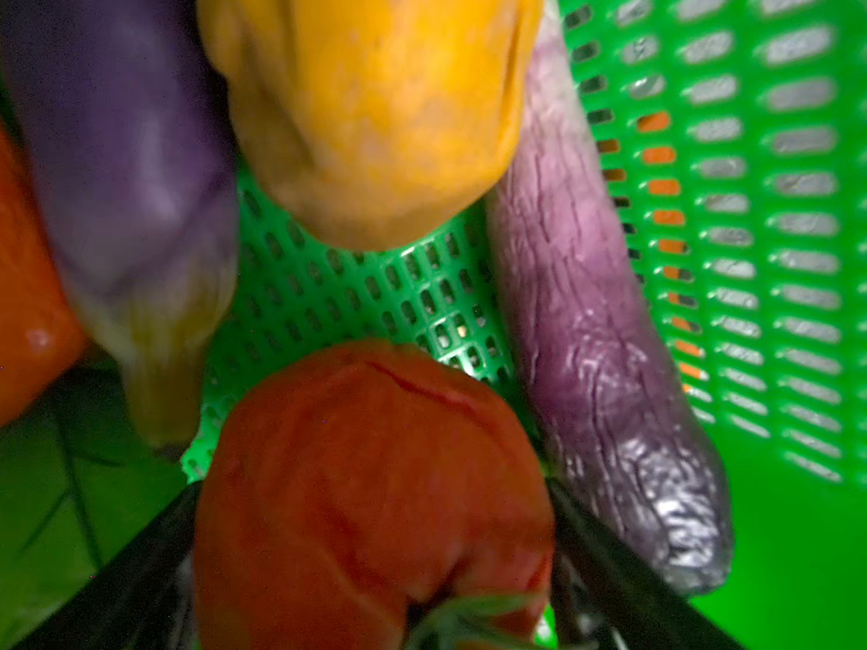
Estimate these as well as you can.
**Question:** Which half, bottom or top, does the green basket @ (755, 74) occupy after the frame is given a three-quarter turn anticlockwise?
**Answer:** bottom

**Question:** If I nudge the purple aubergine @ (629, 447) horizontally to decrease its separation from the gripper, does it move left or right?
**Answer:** left

